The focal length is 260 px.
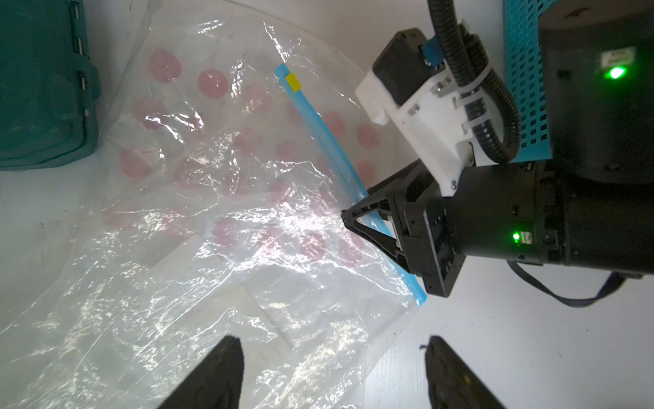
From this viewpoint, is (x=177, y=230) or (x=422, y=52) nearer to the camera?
(x=422, y=52)

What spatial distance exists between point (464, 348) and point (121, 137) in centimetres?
39.9

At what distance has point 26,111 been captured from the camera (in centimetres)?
16.0

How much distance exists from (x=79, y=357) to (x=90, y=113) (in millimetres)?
170

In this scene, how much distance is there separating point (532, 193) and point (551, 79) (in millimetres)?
55

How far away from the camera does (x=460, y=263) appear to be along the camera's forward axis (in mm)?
176

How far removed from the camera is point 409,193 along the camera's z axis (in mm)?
166

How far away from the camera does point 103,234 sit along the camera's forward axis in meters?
0.21

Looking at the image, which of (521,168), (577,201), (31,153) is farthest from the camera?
(31,153)

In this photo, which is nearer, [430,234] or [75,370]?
[430,234]

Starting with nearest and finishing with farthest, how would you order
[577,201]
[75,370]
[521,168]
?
[577,201] < [521,168] < [75,370]

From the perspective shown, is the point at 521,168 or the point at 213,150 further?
the point at 213,150

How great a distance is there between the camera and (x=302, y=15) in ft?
0.91

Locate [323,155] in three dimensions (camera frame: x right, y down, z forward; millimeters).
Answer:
(-3, -47, 269)

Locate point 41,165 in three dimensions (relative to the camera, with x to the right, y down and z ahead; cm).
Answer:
(-20.4, -2.6, 19.3)

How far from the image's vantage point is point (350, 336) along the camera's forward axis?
0.26m

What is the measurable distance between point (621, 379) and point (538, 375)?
0.585 ft

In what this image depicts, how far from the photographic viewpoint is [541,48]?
0.10 meters

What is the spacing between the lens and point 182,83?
0.772 feet

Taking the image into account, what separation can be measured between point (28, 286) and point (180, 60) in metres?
0.20

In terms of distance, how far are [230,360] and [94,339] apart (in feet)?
0.64

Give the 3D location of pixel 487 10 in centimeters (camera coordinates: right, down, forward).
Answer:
(22.6, -25.6, 35.9)

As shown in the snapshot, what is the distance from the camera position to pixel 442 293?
0.552 feet
